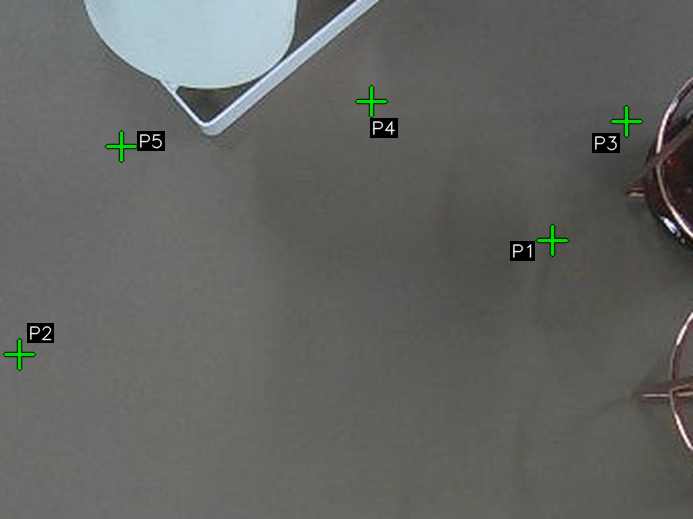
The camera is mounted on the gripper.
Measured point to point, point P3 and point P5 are 23 centimeters apart.
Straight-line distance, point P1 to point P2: 24 centimeters.
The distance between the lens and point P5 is 44 centimeters.
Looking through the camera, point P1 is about 42 centimeters away.
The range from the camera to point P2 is 43 centimeters.
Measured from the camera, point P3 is 43 centimeters away.
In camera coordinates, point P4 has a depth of 44 centimeters.
